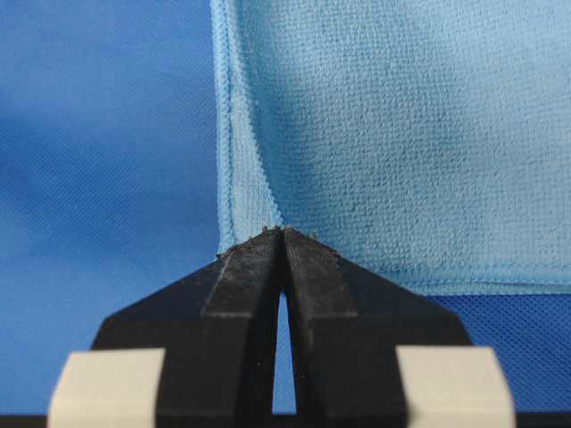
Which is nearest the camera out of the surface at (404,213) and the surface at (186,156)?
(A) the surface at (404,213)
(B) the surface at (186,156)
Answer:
A
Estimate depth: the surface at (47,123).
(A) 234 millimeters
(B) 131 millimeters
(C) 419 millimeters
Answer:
A
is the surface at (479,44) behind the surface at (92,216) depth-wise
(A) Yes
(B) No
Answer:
B
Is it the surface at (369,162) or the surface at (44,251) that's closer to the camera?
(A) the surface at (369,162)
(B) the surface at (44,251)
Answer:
A
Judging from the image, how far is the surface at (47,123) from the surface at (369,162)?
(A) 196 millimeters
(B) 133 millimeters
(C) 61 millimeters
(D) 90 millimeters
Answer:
B
